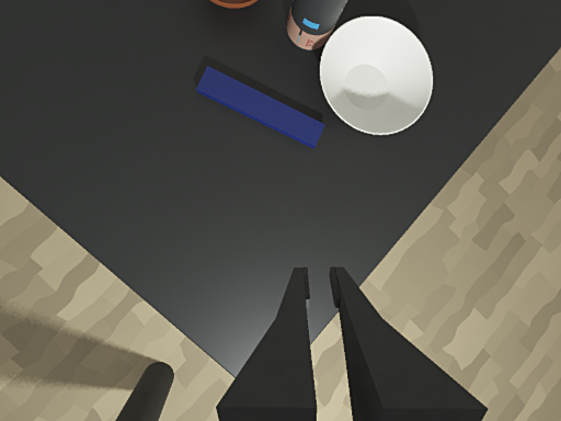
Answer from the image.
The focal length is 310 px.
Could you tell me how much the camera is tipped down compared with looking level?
around 81 degrees
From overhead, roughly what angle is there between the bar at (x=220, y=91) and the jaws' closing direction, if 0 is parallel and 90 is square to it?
around 24 degrees
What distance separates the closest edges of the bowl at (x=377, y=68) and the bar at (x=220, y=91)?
around 2.3 cm
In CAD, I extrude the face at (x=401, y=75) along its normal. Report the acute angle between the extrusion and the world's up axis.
around 37 degrees
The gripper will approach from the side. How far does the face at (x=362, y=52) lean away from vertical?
around 53 degrees
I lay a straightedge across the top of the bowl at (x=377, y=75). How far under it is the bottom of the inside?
around 3.1 cm
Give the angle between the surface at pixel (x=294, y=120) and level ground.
around 0 degrees
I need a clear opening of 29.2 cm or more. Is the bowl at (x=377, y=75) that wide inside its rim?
no
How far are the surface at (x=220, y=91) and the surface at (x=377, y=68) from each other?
around 19.7 cm
